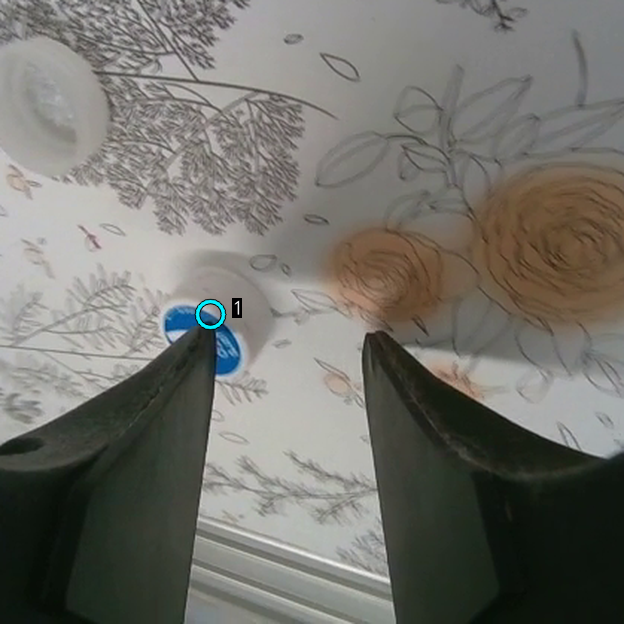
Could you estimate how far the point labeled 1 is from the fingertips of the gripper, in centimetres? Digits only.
2.3
